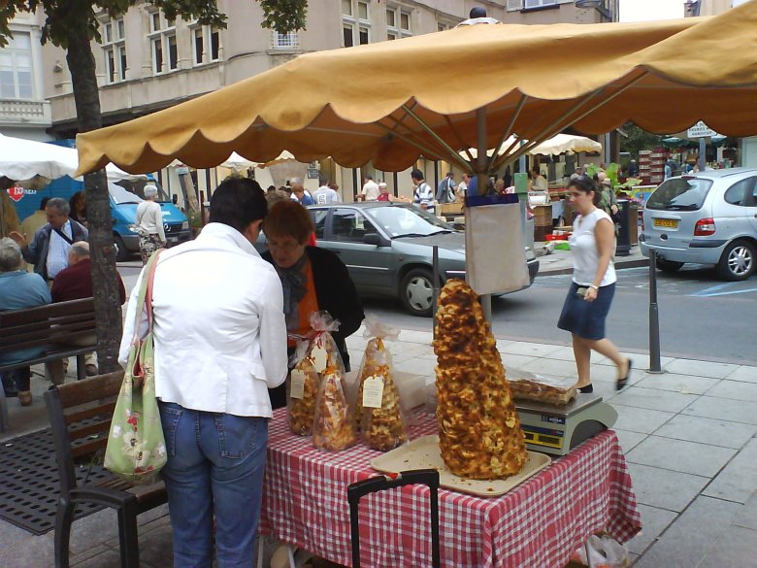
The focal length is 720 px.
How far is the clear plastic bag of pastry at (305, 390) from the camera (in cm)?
312.9
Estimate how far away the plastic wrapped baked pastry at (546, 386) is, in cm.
294.5
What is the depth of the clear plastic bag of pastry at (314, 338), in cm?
313.1
